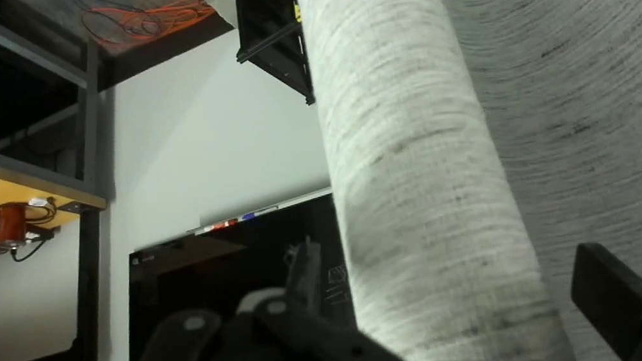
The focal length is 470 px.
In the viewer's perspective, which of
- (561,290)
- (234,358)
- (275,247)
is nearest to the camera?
(234,358)

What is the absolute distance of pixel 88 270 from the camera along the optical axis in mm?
1902

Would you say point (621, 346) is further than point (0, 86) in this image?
No

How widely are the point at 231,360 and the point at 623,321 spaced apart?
0.345 feet

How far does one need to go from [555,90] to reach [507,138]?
0.130ft

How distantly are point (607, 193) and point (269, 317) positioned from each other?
21.3 cm

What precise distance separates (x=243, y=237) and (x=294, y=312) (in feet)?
5.508

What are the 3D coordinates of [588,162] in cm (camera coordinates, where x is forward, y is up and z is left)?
(25.4, 1.0, -14.9)

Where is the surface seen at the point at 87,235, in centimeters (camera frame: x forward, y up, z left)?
(194.5, -22.4, 93.1)

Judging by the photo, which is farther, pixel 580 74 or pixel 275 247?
pixel 275 247

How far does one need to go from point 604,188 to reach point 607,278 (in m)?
0.134

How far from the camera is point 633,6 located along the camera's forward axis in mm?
217

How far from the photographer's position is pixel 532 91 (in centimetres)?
29.1

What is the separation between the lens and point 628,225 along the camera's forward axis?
0.756 feet

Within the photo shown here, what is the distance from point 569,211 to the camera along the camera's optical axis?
25.6cm

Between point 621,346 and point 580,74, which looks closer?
point 621,346

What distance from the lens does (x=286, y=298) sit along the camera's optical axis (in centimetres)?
11.9

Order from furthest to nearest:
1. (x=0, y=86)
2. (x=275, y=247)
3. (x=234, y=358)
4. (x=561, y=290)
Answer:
(x=0, y=86) > (x=275, y=247) > (x=561, y=290) > (x=234, y=358)

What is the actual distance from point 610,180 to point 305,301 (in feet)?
0.654

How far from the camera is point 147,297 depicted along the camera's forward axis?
73.56 inches

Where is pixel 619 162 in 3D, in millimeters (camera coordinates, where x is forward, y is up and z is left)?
(239, 9, -157)

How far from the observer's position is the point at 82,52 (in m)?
2.481

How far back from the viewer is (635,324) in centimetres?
11.8
